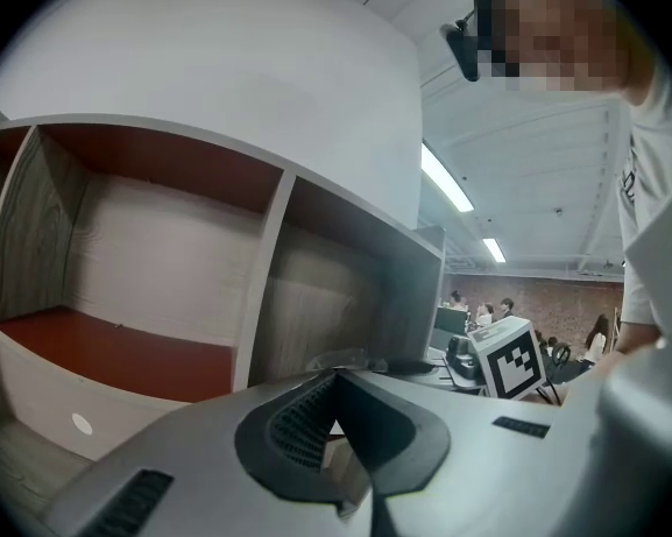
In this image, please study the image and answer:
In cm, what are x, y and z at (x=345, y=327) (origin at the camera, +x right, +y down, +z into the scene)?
(1.8, 11.4, 32.6)

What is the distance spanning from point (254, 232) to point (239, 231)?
2.2 centimetres

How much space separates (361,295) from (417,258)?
0.421 feet

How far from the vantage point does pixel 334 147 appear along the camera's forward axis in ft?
1.056

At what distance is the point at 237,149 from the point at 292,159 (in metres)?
0.188

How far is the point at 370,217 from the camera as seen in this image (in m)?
0.195

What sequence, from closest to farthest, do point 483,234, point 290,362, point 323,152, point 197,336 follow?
point 197,336
point 290,362
point 323,152
point 483,234

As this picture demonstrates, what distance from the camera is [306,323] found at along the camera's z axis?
0.287 meters

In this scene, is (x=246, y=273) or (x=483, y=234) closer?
(x=246, y=273)

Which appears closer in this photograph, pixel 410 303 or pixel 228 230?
pixel 228 230

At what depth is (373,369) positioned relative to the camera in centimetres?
20.0

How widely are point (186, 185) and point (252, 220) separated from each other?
0.102 meters

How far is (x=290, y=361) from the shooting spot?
0.882ft

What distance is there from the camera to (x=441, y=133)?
137.0cm

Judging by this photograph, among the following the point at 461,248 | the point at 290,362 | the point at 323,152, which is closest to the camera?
the point at 290,362

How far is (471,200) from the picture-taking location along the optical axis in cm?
164.5

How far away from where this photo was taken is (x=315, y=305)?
295 millimetres

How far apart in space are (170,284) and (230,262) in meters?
0.088

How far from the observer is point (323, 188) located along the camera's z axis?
15.7cm

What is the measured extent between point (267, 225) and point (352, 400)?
132 mm

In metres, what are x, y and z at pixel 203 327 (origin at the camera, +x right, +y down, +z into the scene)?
(-0.183, 0.080, 0.200)

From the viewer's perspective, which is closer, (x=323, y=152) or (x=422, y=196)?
(x=323, y=152)

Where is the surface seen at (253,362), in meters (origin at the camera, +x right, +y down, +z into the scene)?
(-0.129, 0.146, 0.236)
